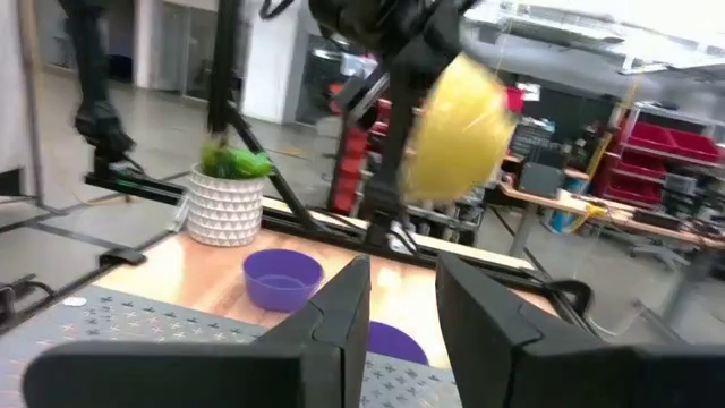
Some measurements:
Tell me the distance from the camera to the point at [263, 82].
~5.13 m
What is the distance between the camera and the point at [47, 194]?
~2.58 m
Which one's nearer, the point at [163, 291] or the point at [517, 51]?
the point at [163, 291]
